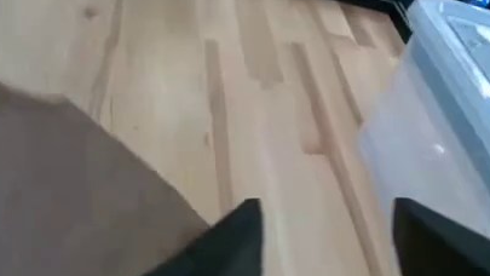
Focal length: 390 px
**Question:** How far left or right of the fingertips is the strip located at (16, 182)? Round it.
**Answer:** Estimate: 20 centimeters left.

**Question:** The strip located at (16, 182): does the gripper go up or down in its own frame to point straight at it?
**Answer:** It's down in the gripper's frame.

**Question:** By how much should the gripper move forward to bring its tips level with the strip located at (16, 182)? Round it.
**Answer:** Roughly 15 centimeters.

